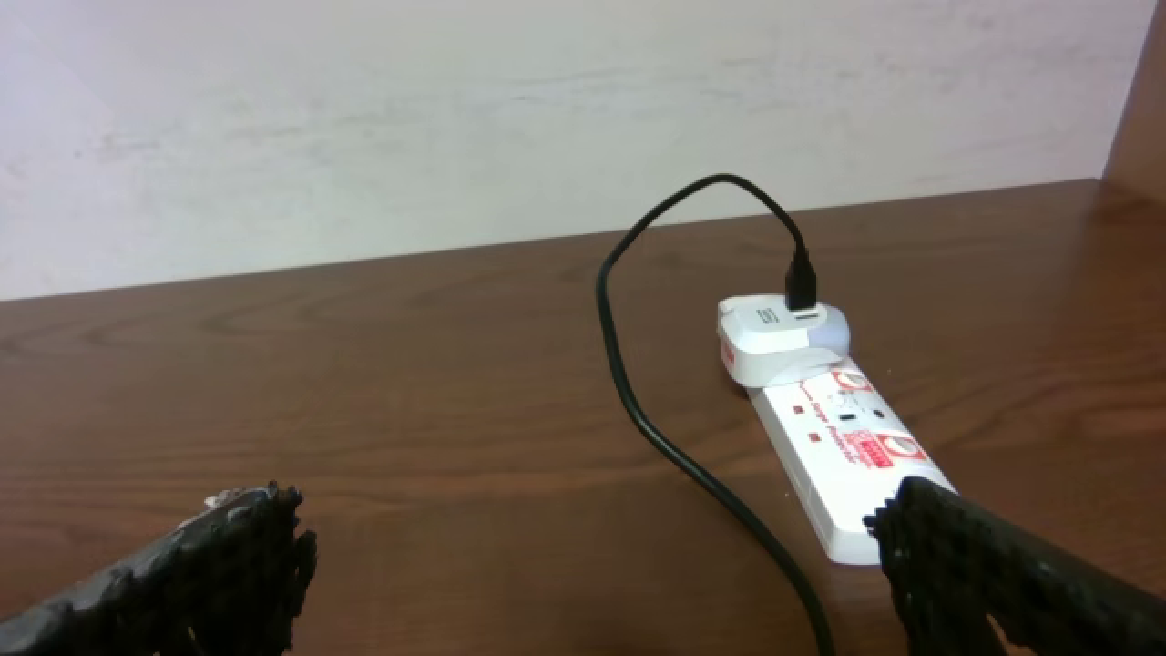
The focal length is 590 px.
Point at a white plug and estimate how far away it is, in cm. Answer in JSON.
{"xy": [784, 345], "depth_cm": 33.5}
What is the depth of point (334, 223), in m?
0.601
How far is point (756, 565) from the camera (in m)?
0.270
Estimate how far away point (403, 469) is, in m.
0.354
